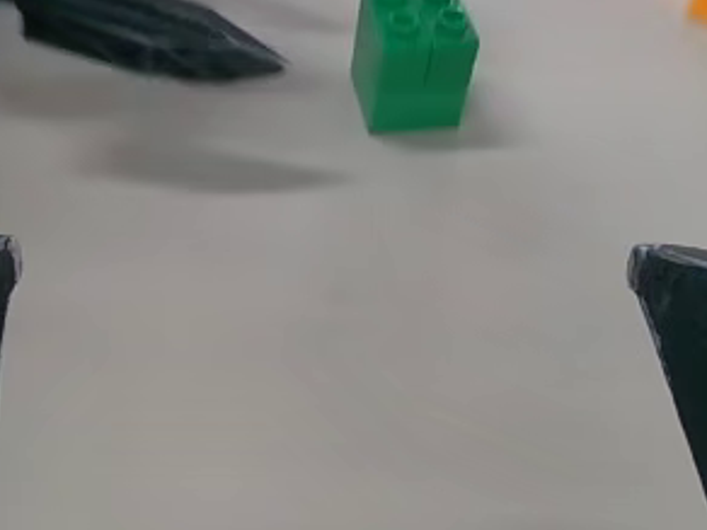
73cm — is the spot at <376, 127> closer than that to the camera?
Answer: Yes
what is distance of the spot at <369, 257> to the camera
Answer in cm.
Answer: 28.0cm
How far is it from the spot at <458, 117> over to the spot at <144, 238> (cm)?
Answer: 10.7cm
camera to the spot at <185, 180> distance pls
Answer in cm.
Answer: 29.1cm
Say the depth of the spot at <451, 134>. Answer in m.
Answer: 0.313m
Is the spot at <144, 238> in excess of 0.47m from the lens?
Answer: No
